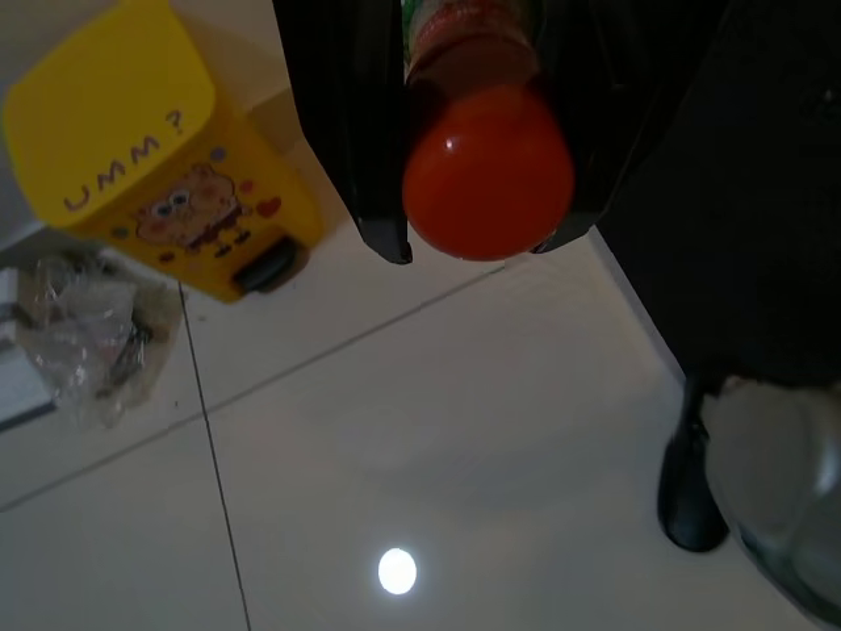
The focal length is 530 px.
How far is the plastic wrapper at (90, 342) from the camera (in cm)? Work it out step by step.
Real span ≈ 15.8 cm
Edge pixels: (33, 322), (160, 367)
Span in pixels = √((160 − 33)² + (367 − 322)²) = 135 px
Distance = focal length × real span ÷ span in pixels = 530 × 15.8 ÷ 135 = 62.0 cm
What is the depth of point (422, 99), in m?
0.07
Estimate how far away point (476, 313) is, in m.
0.62
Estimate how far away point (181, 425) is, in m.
0.66
